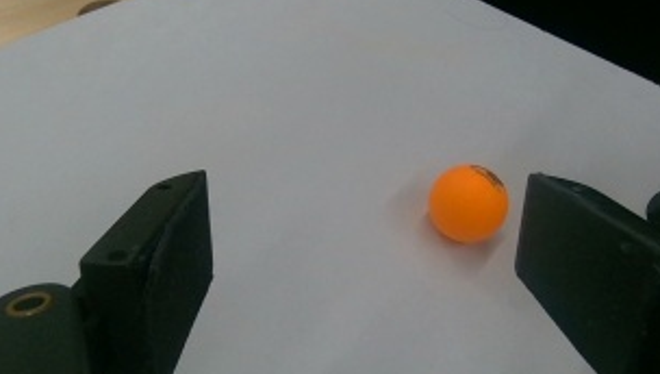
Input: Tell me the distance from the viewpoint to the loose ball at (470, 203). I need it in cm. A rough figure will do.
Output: Around 23 cm
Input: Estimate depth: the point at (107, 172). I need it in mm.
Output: Around 250 mm
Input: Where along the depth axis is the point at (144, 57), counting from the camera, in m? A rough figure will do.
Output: Around 0.32 m
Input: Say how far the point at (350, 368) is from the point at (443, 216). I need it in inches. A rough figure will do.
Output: Around 3 in
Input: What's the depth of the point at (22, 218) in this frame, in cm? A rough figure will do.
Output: Around 22 cm
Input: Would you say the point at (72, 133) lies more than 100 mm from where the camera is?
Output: Yes
